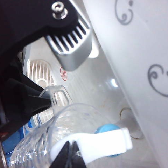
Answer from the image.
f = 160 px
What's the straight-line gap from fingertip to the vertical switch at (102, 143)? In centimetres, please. 2.0 cm
